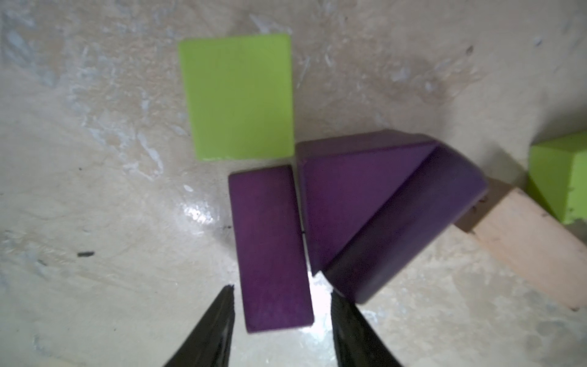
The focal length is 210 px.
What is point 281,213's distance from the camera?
0.086 m

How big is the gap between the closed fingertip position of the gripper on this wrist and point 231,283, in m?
0.033

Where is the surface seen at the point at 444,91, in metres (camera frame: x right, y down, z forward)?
(0.065, -0.033, 0.083)

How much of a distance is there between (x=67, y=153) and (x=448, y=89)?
0.541 feet

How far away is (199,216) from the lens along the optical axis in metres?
0.100

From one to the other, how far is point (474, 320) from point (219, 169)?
16.3 centimetres

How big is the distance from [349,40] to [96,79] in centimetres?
10.1

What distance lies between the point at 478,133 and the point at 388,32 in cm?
5.6

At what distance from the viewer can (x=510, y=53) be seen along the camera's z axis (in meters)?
0.079

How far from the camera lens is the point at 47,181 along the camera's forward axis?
0.095 meters

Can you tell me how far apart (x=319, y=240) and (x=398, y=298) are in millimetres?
80

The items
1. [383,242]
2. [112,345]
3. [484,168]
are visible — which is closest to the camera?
[383,242]

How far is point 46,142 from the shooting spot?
9.0cm

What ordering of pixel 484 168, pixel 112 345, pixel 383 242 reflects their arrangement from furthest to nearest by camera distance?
pixel 112 345
pixel 484 168
pixel 383 242

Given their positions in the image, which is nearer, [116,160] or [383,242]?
[383,242]

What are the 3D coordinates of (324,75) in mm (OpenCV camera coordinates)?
(16, -38, 81)

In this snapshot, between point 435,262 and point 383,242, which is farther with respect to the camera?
point 435,262

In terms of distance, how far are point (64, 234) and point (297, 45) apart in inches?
5.50

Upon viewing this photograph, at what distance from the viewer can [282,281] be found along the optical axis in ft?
0.287

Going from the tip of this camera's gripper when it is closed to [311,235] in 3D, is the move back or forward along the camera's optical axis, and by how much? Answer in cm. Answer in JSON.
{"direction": "back", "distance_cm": 2.5}

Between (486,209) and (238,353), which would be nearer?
(486,209)

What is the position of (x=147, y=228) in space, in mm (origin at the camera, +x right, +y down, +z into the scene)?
(-68, 23, 102)

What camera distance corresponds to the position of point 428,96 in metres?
0.083

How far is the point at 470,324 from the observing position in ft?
0.392

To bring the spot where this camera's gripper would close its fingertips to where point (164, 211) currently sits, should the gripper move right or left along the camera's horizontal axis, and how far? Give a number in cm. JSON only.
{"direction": "left", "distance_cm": 5.8}

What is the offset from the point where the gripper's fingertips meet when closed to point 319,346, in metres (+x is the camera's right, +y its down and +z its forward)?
(0.022, 0.046, 0.031)

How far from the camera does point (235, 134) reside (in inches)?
2.33
